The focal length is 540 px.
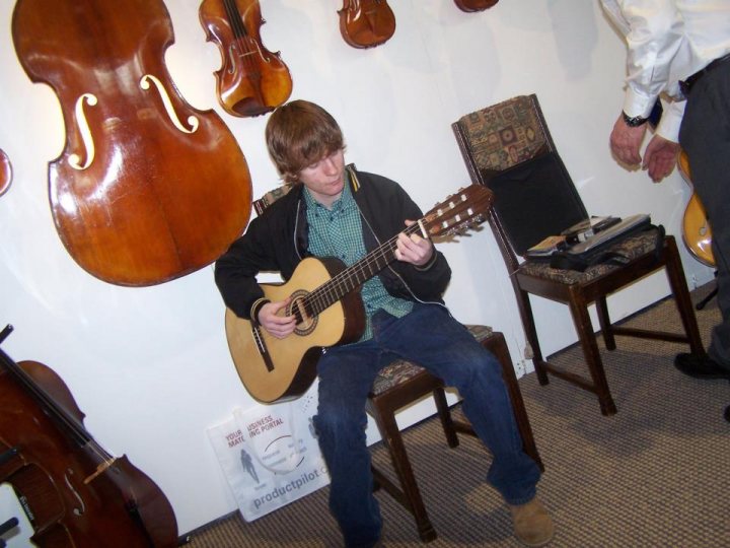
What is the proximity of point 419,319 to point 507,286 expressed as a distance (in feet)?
2.86

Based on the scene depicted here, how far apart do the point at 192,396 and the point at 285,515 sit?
59cm

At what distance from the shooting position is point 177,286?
2086 mm

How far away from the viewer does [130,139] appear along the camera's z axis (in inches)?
73.5

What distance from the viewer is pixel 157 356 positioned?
2098 mm

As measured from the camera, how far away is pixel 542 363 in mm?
2309

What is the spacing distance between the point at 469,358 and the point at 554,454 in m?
0.61

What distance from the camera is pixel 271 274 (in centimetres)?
217

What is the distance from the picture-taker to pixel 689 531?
137cm

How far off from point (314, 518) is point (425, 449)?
51cm

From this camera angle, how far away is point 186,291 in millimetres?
2100

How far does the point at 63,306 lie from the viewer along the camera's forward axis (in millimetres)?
1979

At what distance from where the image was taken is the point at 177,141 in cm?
191

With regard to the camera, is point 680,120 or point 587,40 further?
point 587,40

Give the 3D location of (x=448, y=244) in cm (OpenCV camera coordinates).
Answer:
(37, -13, 238)

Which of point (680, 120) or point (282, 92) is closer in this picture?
point (680, 120)

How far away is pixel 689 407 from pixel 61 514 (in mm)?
2023

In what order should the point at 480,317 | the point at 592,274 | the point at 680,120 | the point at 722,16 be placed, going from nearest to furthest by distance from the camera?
the point at 722,16 → the point at 680,120 → the point at 592,274 → the point at 480,317

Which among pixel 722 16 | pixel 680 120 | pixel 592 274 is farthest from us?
pixel 592 274

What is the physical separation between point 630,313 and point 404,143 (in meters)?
1.41

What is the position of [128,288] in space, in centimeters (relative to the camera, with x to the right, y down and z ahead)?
(-89, 6, 204)

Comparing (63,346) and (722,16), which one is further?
(63,346)

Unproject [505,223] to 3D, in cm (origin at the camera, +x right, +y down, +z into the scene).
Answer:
(58, -21, 224)
